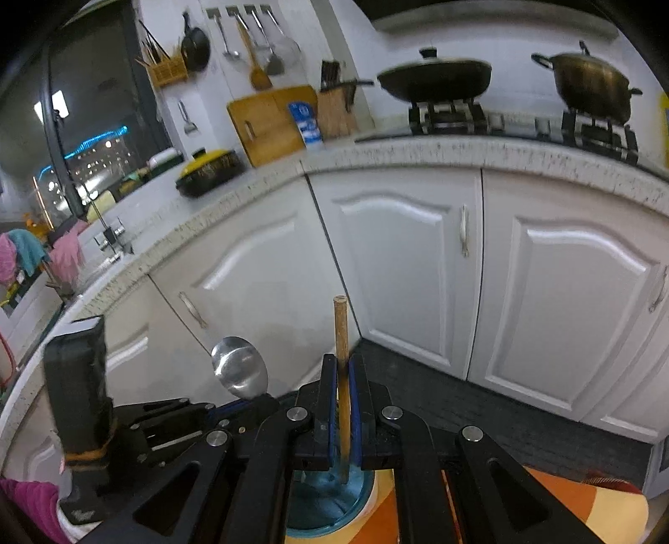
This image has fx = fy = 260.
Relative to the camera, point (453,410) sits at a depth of 0.718 m.
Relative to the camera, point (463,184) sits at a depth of 0.389 m.
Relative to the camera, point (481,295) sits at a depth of 0.518 m.
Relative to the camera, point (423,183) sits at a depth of 0.443 m.
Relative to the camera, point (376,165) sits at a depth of 0.481 m.
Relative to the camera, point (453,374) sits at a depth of 0.773 m.
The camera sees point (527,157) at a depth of 0.259 m.
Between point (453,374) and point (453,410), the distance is 0.123 m.
